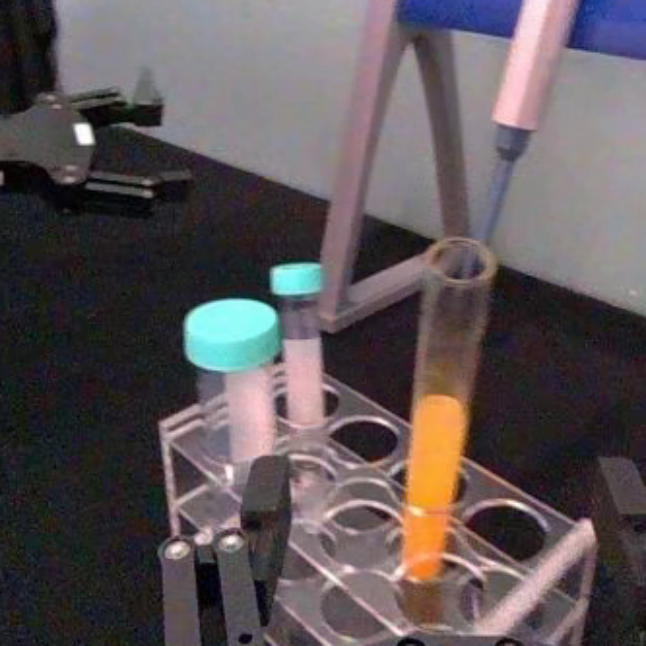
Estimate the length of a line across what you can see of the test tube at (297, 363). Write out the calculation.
Actual size ≈ 6.9 cm
Opposite edges: (295, 262), (299, 423)
Size in pixels = √((299 - 295)² + (423 - 262)²) = 161 px
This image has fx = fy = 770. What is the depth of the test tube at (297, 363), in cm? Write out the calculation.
Distance from the camera = focal length · actual size / size in pixels = 770 · 6.9 / 161 = 33.0 cm
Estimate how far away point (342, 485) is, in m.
0.302
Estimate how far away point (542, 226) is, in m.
0.599
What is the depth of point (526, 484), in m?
0.388
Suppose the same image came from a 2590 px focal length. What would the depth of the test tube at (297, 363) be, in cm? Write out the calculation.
Distance from the camera = focal length · actual size / size in pixels = 2590 · 6.9 / 161 = 111.0 cm
